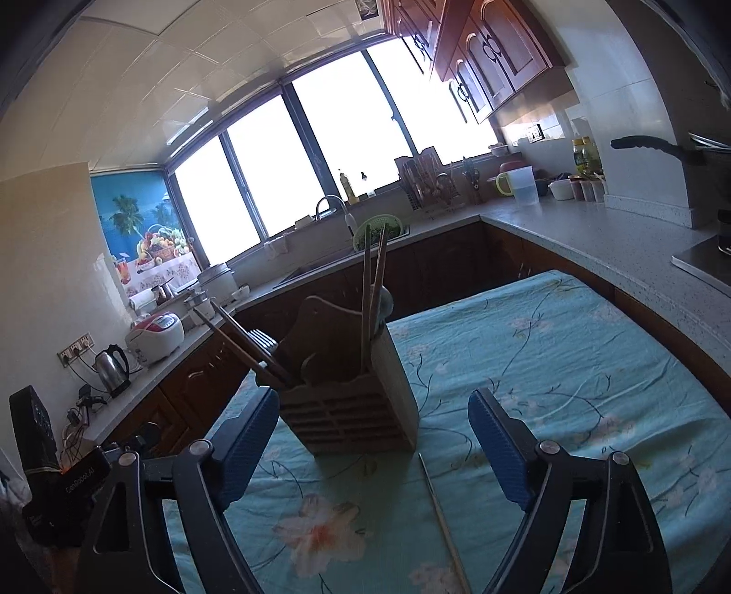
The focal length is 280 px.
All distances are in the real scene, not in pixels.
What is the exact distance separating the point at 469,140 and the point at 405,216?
769 mm

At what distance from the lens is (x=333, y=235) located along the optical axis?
183.4 cm

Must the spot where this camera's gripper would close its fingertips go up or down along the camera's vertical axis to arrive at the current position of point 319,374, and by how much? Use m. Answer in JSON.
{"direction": "down", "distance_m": 0.025}

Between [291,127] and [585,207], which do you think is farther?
[291,127]

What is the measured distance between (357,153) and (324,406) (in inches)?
76.26

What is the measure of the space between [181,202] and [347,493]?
106.26 inches

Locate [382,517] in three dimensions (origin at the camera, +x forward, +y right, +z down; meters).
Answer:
(0.220, 0.011, 0.197)

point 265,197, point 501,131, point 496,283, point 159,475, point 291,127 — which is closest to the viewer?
point 159,475

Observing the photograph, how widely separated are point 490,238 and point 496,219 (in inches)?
7.86

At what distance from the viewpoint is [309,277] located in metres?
1.395

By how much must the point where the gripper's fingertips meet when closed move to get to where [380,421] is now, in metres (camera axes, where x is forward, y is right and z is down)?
(0.145, 0.009, 0.074)

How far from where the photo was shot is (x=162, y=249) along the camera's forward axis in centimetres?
176.1

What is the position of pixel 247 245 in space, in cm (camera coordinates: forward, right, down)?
(213.8, -103.1, -56.4)

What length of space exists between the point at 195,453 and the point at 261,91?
246.8 cm

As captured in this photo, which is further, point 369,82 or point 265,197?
point 265,197

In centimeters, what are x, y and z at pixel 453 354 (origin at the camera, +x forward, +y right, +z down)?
(42.2, 12.8, 6.4)

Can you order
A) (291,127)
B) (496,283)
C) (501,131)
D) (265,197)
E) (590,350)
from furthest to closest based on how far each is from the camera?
(265,197) → (291,127) → (501,131) → (496,283) → (590,350)

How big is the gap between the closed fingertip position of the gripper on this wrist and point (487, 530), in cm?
17.7

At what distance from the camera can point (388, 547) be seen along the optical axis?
186mm

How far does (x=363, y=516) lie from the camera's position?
227 mm

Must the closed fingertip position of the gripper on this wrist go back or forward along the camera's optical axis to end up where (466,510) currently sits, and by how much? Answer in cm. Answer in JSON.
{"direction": "forward", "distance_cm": 6.5}

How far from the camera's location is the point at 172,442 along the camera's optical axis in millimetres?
863

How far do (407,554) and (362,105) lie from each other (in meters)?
2.239

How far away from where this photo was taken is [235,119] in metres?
1.680

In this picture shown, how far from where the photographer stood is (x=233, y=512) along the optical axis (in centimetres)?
26.6

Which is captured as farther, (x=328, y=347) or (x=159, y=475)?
(x=328, y=347)

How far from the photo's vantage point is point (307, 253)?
6.264ft
